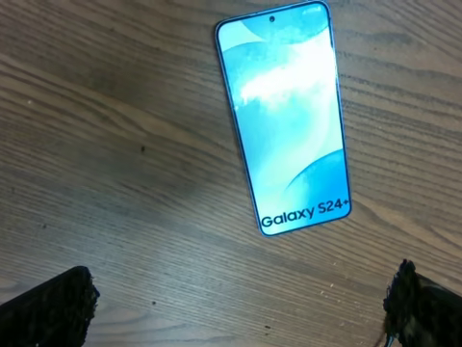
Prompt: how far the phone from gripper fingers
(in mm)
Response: 145 millimeters

